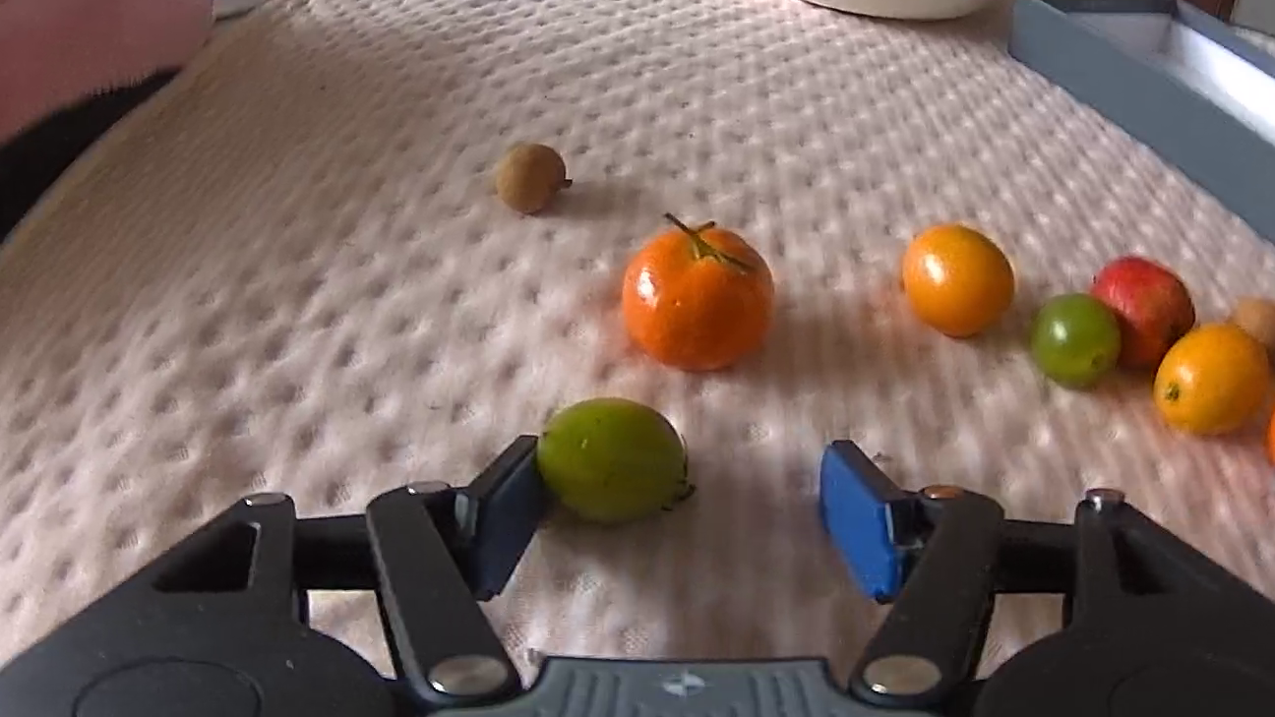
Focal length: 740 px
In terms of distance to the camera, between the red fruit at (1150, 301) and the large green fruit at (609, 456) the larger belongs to the red fruit.
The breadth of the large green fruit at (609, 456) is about 30 mm.
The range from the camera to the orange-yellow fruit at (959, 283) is 197 mm.
